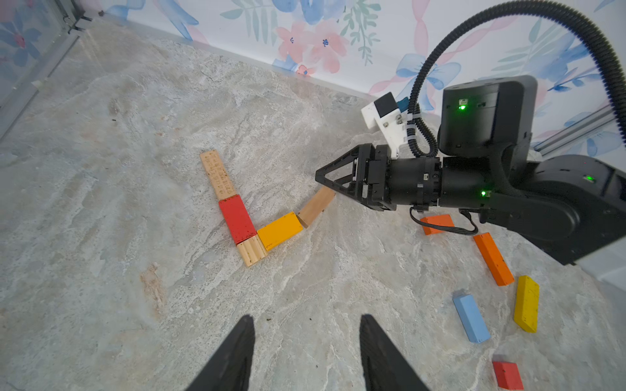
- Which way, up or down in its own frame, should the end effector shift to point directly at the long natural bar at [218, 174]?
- Down
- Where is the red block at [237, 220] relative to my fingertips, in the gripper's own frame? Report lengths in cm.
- 9 centimeters left, 7 centimeters down, 19 centimeters forward
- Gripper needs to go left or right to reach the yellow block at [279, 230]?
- Left
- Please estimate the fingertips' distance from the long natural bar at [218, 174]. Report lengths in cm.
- 26 centimeters
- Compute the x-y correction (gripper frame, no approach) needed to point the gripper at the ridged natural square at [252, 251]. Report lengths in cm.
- 7 centimeters left, 10 centimeters down
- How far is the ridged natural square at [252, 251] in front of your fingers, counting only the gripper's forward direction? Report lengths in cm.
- 16 centimeters
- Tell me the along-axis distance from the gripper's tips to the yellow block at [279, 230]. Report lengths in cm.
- 19 centimeters
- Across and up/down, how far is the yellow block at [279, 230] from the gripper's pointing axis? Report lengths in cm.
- 4 centimeters left, 9 centimeters down
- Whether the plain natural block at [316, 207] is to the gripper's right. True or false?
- True
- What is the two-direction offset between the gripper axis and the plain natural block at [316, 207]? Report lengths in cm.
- 1 centimeter right, 7 centimeters down
